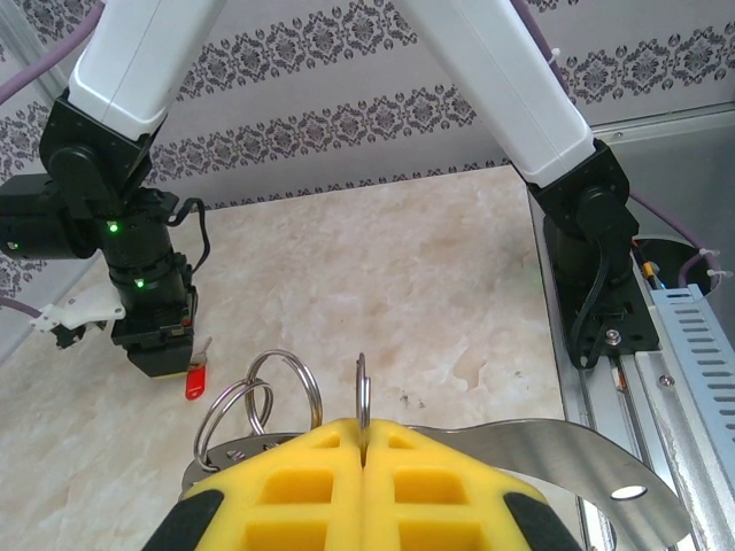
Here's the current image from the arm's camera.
Quick check: how far is the spot at pixel (392, 83) from the spot at pixel (446, 350) in inches?
Answer: The distance is about 16.8 in.
How far is the spot at pixel (438, 230) away from the spot at pixel (229, 472) in inches?
Answer: Somewhere around 20.6 in.
The spot at pixel (392, 83) closer than the spot at pixel (438, 230)? (Y/N)
Answer: N
farther from camera: the spot at pixel (229, 472) or the spot at pixel (446, 350)?
Answer: The spot at pixel (446, 350).
Which one is closer up, the spot at pixel (688, 145) or the spot at pixel (301, 144)?
Answer: The spot at pixel (688, 145).
